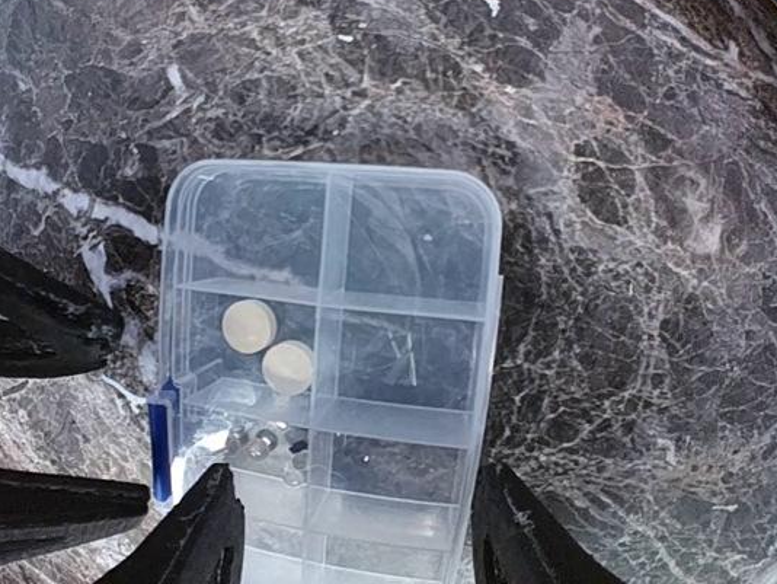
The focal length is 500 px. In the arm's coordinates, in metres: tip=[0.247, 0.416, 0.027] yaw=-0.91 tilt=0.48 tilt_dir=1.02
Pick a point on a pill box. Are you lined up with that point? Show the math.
Pill box: pixel (413, 235)
Going straight down, the gripper lands at: (370, 456)
Offset right in the image ≈ 0.010 m
Offset up in the image ≈ 0.052 m
Image right, in the arm's axes = (cos(yaw), sin(yaw)) = (cos(-0.91), sin(-0.91)) = (0.614, -0.790)
Image up, in the arm's axes = (-sin(yaw), cos(yaw)) = (0.790, 0.614)
Move = offset right × image right + offset up × image up = 0.010 × (0.614, -0.790) + 0.052 × (0.790, 0.614) = (0.047, 0.024) m
Target = tip + move = (0.247, 0.416) + (0.047, 0.024) = (0.294, 0.440) m
Distance to move = √(0.047² + 0.024²) = 0.053 m
Lined up (within 0.02 m)? 0.053 ≥ 0.02, so no
